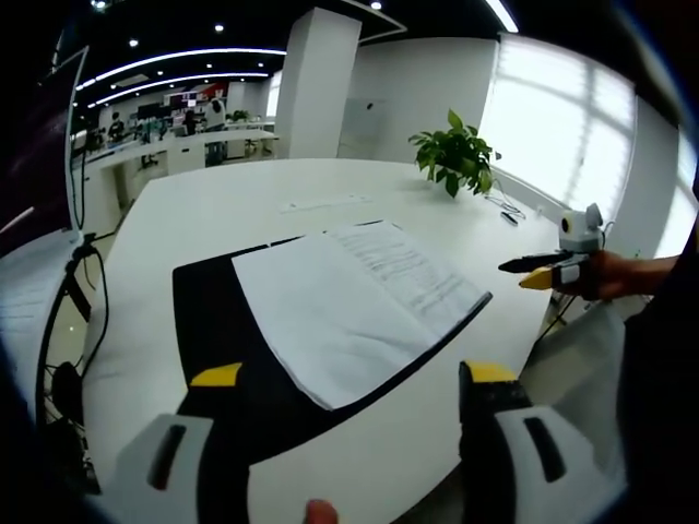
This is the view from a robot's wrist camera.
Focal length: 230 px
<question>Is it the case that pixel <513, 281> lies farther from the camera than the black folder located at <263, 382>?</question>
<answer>Yes.</answer>
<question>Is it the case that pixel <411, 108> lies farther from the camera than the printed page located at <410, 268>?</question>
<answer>Yes.</answer>
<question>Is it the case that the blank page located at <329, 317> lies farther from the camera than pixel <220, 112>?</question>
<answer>No.</answer>
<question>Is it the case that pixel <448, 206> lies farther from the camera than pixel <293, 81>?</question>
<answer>No.</answer>
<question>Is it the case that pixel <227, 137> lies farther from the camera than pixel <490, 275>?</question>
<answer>Yes.</answer>
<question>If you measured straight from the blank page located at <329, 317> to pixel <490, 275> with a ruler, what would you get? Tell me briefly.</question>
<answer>I get 38cm.</answer>
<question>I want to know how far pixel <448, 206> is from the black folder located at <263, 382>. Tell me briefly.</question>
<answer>They're about 83cm apart.</answer>
